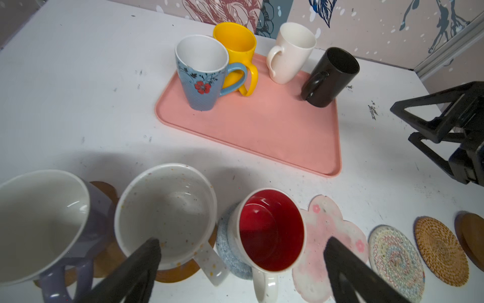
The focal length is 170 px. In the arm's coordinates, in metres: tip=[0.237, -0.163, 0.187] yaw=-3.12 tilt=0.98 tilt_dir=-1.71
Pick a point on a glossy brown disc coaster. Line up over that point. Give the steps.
Glossy brown disc coaster: pixel (177, 276)
Where the gripper would land: (211, 247)
Gap right in the image ≈ -0.042 m
Gap up in the image ≈ -0.030 m
Image right, in the arm's axes = (cos(yaw), sin(yaw)) = (cos(-3.12), sin(-3.12)) = (-1.000, -0.022)
Image up, in the arm's axes = (-sin(yaw), cos(yaw)) = (0.022, -1.000)
Move = gap right × image right + gap up × image up = -0.042 × (-1.000, -0.022) + (-0.030) × (0.022, -1.000) = (0.041, 0.031) m
Target = tip + move = (0.237, -0.163) + (0.041, 0.031) = (0.278, -0.132) m
Distance to move = √(0.041² + 0.031²) = 0.051 m
Lined up already (within 0.02 m)? 0.051 ≥ 0.02, so no
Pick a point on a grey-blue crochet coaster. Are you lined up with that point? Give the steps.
Grey-blue crochet coaster: pixel (224, 246)
Where the gripper would land: (211, 247)
Gap right in the image ≈ 0.019 m
Gap up in the image ≈ 0.002 m
Image right, in the arm's axes = (cos(yaw), sin(yaw)) = (cos(-3.12), sin(-3.12)) = (-1.000, -0.022)
Image up, in the arm's axes = (-sin(yaw), cos(yaw)) = (0.022, -1.000)
Move = gap right × image right + gap up × image up = 0.019 × (-1.000, -0.022) + 0.002 × (0.022, -1.000) = (-0.019, -0.002) m
Target = tip + move = (0.237, -0.163) + (-0.019, -0.002) = (0.218, -0.165) m
Distance to move = √((-0.019)² + (-0.002)²) = 0.019 m
Lined up (within 0.02 m)? 0.019 < 0.02, so yes
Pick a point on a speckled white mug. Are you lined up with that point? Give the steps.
Speckled white mug: pixel (167, 209)
Where the gripper would land: (211, 247)
Gap right in the image ≈ -0.066 m
Gap up in the image ≈ 0.043 m
Image right, in the arm's axes = (cos(yaw), sin(yaw)) = (cos(-3.12), sin(-3.12)) = (-1.000, -0.022)
Image up, in the arm's axes = (-sin(yaw), cos(yaw)) = (0.022, -1.000)
Move = gap right × image right + gap up × image up = -0.066 × (-1.000, -0.022) + 0.043 × (0.022, -1.000) = (0.067, -0.042) m
Target = tip + move = (0.237, -0.163) + (0.067, -0.042) = (0.304, -0.205) m
Distance to move = √(0.067² + (-0.042)²) = 0.079 m
Lined up (within 0.02 m)? 0.079 ≥ 0.02, so no
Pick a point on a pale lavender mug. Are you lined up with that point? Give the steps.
Pale lavender mug: pixel (39, 223)
Where the gripper would land: (211, 247)
Gap right in the image ≈ -0.199 m
Gap up in the image ≈ 0.023 m
Image right, in the arm's axes = (cos(yaw), sin(yaw)) = (cos(-3.12), sin(-3.12)) = (-1.000, -0.022)
Image up, in the arm's axes = (-sin(yaw), cos(yaw)) = (0.022, -1.000)
Move = gap right × image right + gap up × image up = -0.199 × (-1.000, -0.022) + 0.023 × (0.022, -1.000) = (0.200, -0.019) m
Target = tip + move = (0.237, -0.163) + (0.200, -0.019) = (0.437, -0.182) m
Distance to move = √(0.200² + (-0.019)²) = 0.201 m
Lined up (within 0.02 m)? 0.201 ≥ 0.02, so no
